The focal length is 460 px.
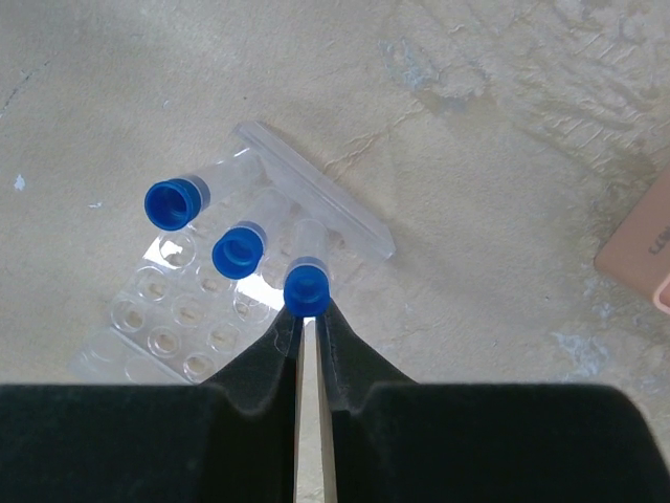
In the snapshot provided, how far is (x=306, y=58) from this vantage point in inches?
7.41

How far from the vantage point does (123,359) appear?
9.07 inches

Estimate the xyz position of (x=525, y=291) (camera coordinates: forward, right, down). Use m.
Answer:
(0.215, 0.088, 0.019)

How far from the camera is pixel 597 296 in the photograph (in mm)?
215

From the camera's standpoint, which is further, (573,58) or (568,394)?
(573,58)

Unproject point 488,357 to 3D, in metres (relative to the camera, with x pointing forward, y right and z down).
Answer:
(0.225, 0.075, 0.052)

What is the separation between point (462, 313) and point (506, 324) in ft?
0.072

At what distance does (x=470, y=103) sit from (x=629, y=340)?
0.137 meters

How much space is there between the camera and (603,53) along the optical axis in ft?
0.611

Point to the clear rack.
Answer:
(176,335)

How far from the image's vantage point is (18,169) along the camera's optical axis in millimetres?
203

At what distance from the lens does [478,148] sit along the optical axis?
0.197 metres

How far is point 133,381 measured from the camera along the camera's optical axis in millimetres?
233

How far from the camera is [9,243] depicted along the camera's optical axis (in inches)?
8.41

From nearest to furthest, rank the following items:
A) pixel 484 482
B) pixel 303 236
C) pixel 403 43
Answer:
pixel 484 482 → pixel 403 43 → pixel 303 236

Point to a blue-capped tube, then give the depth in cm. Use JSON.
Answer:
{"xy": [306, 284], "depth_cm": 11.8}

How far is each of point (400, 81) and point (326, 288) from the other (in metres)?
0.110

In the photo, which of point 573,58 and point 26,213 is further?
point 26,213

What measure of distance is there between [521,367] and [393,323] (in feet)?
0.223
